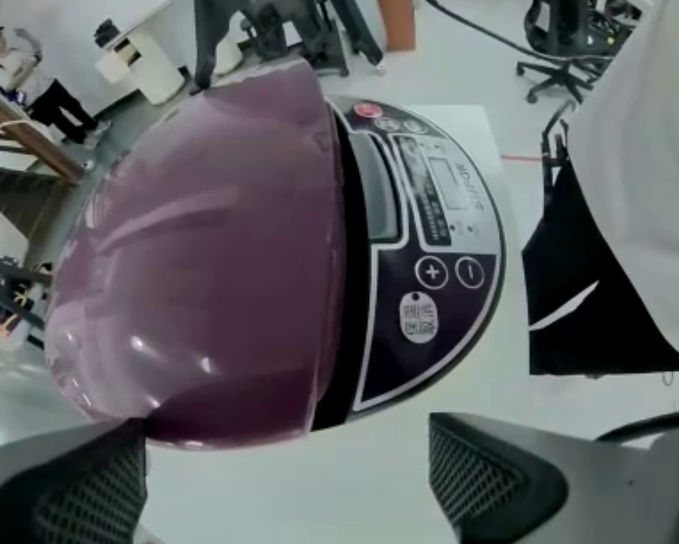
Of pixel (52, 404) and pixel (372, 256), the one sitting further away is pixel (52, 404).
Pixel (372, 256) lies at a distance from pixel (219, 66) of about 252.8cm.
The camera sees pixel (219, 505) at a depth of 25.1cm.
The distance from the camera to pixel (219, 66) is 175.3cm.
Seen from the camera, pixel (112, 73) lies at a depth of 138.0cm.
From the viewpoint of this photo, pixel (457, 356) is 11.3cm away.
